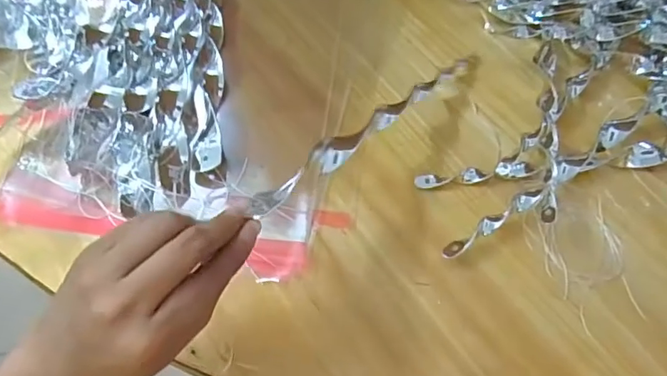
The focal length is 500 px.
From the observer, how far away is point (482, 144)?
16.05 inches

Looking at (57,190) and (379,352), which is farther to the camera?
(57,190)

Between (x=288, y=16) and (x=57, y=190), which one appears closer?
(x=57, y=190)

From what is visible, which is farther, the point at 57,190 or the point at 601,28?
the point at 601,28

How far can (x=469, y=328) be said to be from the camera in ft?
1.06

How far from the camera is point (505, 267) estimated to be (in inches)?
13.71

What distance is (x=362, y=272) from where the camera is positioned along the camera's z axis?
1.120 ft

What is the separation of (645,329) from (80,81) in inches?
17.55

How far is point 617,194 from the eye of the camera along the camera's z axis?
38.9cm

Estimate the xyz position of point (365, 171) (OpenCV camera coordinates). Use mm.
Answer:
(25, -13, 383)

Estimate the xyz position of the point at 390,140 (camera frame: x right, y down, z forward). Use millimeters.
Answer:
(45, -38, 402)

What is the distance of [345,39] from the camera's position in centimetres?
46.7

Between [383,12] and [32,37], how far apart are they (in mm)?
315

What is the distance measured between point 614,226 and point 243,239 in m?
0.28

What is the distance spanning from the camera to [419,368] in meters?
0.31

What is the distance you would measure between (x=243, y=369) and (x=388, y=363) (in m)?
0.09

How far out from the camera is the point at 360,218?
0.36 metres

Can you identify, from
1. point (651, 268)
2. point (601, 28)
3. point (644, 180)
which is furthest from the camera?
point (601, 28)

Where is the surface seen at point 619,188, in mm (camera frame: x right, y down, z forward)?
(224, 1, 392)

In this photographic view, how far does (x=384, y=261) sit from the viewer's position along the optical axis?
0.35m

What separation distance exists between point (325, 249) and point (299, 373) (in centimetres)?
8.4

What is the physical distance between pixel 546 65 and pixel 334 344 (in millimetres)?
311

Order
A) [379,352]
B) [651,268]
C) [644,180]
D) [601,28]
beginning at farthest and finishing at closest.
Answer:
1. [601,28]
2. [644,180]
3. [651,268]
4. [379,352]
